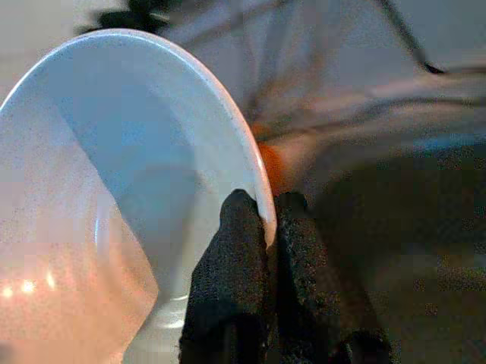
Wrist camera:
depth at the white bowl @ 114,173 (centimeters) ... 15.1
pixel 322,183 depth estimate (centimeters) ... 33.8
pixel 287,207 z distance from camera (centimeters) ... 7.8
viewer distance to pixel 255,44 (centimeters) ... 42.4
